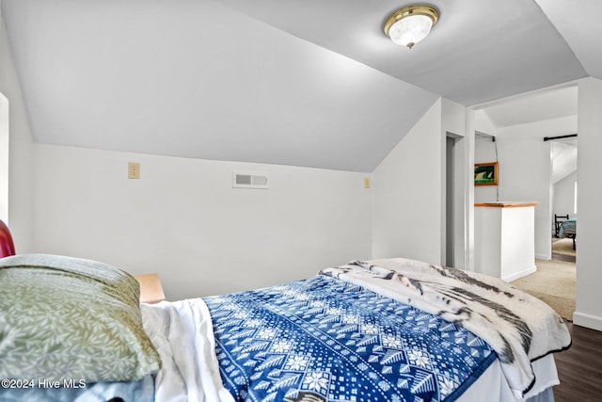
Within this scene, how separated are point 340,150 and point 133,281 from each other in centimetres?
252

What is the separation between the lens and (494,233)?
383 centimetres

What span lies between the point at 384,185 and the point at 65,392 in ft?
11.5

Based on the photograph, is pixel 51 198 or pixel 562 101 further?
pixel 562 101

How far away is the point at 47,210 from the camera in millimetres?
1938

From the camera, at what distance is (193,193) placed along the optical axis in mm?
2498

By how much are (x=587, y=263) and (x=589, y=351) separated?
0.85m

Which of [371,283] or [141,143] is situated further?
[141,143]

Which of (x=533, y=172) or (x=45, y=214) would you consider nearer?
(x=45, y=214)

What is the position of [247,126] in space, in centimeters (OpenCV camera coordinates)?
(-46, -64, 253)

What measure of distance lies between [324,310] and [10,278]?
110cm

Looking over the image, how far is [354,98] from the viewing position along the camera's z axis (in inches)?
109

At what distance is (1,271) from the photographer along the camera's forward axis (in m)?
0.75

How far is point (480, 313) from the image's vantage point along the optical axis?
1252 mm

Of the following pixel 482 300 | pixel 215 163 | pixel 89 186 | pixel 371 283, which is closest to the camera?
pixel 482 300

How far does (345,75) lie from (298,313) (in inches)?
79.8

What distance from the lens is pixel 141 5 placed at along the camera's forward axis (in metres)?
1.57

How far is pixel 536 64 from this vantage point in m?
2.44

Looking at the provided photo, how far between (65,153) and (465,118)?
3.99 metres

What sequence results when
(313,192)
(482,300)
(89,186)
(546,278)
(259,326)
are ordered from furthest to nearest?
(546,278) > (313,192) > (89,186) > (482,300) > (259,326)

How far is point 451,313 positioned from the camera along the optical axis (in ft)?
4.12

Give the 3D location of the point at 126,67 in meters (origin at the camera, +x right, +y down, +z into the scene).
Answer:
(-1.08, -0.83, 1.81)

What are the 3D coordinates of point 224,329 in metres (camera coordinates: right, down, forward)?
(-0.31, 0.51, 1.17)
